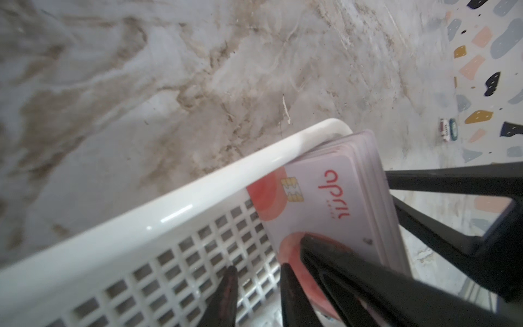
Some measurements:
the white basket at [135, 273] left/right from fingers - left 5.1 centimeters
